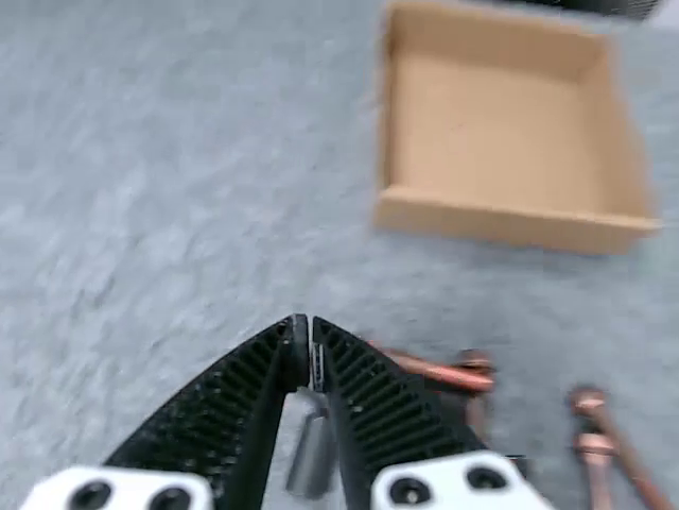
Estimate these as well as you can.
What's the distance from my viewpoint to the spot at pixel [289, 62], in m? 0.322 metres or so.
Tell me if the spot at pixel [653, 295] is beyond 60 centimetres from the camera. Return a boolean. False
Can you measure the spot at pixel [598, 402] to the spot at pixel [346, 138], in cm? ~19.7 centimetres
